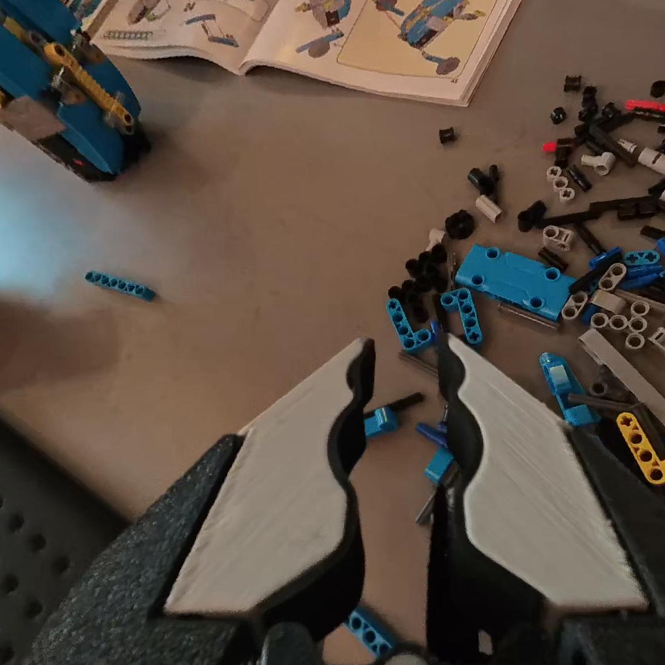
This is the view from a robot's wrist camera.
The camera's distance to pixel column 524, row 360 comes out to 20.8 centimetres.
Of pixel column 636, row 575 and pixel column 307, row 140, nearest the camera position is pixel column 636, row 575.
The distance from the camera to pixel column 142, row 471 minus the distance to pixel column 106, row 605 comes out to 21.1 centimetres.
The camera is separated from pixel column 85, row 587 by 6.9 centimetres.
